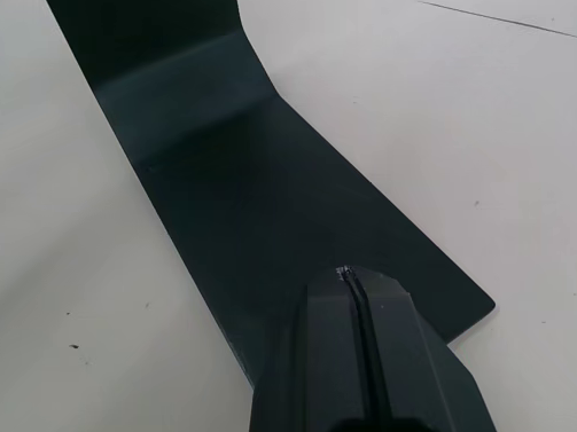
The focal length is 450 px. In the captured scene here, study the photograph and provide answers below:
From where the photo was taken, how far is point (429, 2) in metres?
0.172

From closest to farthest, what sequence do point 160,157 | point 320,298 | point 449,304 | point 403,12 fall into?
point 320,298
point 449,304
point 160,157
point 403,12

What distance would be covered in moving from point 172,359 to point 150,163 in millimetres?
59

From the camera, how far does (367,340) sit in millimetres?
66

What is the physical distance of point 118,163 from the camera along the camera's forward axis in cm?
13.3

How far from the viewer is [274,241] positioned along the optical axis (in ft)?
0.362

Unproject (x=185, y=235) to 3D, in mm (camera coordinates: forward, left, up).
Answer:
(114, 26, -5)

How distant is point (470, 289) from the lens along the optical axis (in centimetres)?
10.1

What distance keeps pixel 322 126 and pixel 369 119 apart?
0.56 inches

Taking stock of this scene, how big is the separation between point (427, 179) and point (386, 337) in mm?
65

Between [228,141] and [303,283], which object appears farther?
[228,141]

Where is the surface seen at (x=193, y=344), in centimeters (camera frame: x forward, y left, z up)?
(9.7, 2.1, -2.8)

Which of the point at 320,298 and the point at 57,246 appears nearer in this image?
the point at 320,298

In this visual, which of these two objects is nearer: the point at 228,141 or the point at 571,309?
the point at 571,309

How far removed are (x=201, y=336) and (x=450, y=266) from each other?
0.195 ft

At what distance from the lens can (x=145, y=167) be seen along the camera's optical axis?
130mm

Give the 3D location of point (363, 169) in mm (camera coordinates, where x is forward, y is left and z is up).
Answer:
(126, -21, 13)

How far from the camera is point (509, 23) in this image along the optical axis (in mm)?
160

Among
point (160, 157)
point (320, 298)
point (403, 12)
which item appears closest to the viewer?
point (320, 298)

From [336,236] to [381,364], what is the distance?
0.051 m

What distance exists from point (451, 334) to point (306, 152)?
0.063 meters

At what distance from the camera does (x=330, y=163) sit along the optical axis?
12.7 cm

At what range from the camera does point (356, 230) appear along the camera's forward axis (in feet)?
0.367
